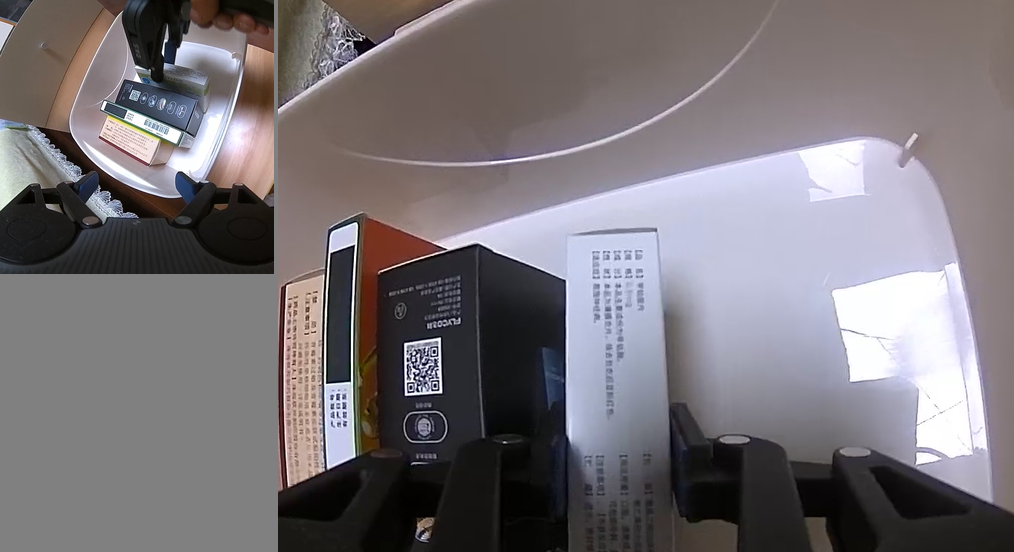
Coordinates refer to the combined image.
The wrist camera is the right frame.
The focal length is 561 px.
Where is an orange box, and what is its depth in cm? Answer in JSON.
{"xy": [300, 377], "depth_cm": 17.8}
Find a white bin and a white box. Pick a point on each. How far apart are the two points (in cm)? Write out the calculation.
White bin: at (556, 50), depth ≈ 15.4 cm
White box: at (620, 355), depth ≈ 12.3 cm
Difference across the image ≈ 8.6 cm
Depth difference = 15.4 − 12.3 = 3.1 cm
Straight-line distance = √(difference across the image² + depth difference²) = √(8.6² + 3.1²) = 9.1 cm
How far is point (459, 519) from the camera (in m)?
0.07
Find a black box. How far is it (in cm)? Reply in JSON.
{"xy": [474, 347], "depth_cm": 14.4}
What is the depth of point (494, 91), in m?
0.17
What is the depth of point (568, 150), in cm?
20.1
